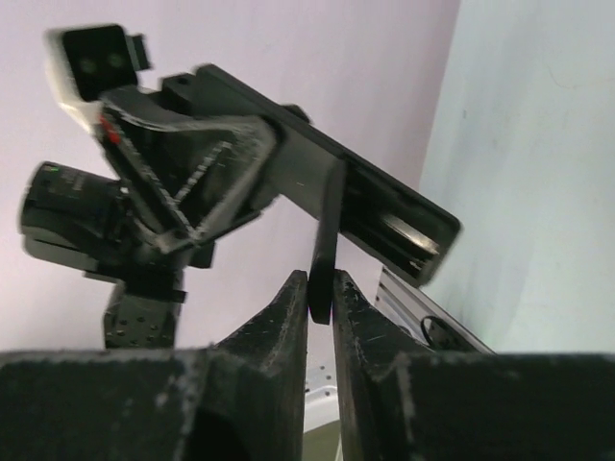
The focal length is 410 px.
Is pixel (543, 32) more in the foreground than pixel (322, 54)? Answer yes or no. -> yes
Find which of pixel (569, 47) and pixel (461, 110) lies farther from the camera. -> pixel (461, 110)
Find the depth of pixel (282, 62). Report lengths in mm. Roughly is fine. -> 661mm
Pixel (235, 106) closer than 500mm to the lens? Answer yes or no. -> yes
